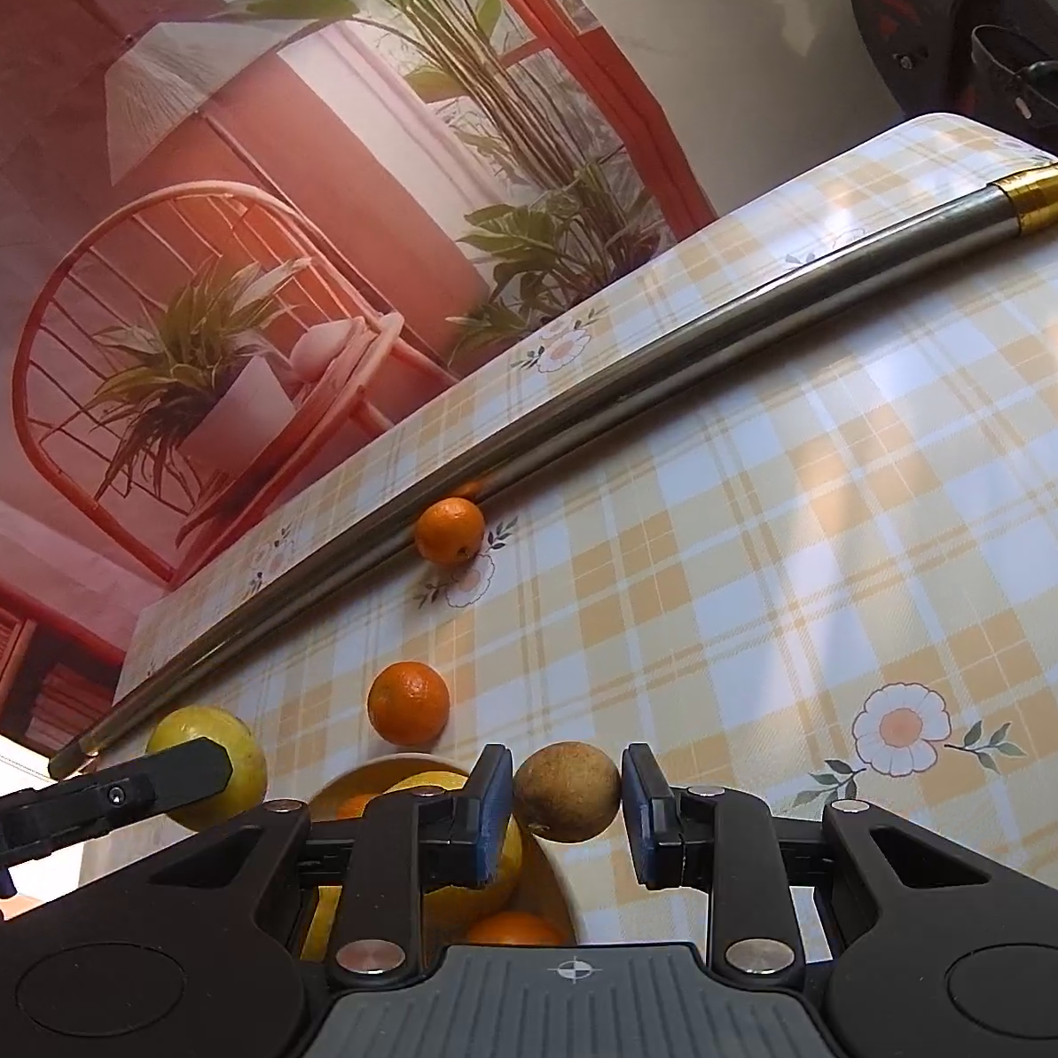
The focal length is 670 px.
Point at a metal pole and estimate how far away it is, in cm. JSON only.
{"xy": [686, 361], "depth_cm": 28.5}
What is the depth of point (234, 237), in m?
0.557
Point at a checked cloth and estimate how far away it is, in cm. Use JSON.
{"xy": [952, 538], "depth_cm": 19.6}
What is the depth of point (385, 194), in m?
0.631
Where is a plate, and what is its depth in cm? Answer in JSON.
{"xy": [549, 866], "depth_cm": 19.5}
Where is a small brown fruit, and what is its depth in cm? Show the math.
Pixel: (567, 791)
Endpoints: (567, 741), (567, 843)
Apparent span = 843 − 741 = 102 px
Actual span ≈ 2.1 cm
Distance = focal length × actual span / apparent span = 670 × 2.1 / 102 = 13.8 cm
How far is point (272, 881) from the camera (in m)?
0.070
